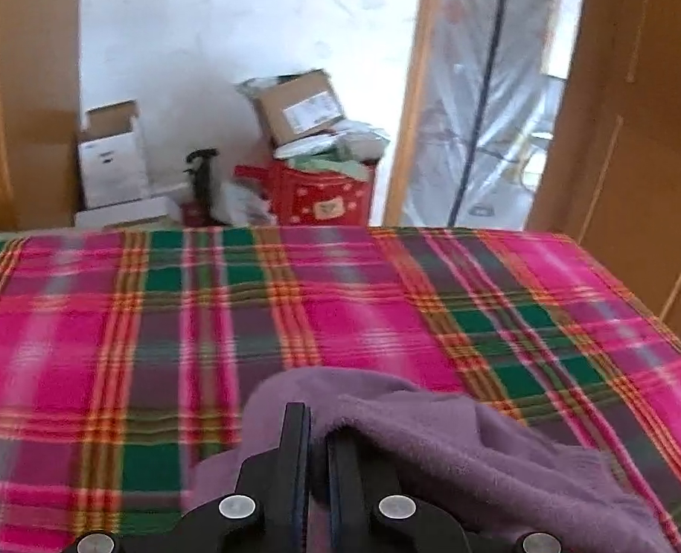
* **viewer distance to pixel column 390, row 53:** 4 ft.
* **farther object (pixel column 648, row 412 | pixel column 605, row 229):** Pixel column 605, row 229.
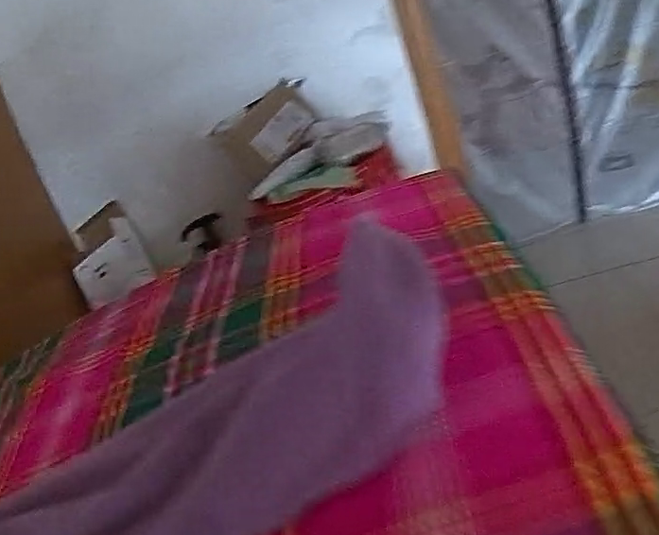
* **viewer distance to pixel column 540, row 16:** 5 ft.
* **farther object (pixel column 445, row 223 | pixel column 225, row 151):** Pixel column 225, row 151.
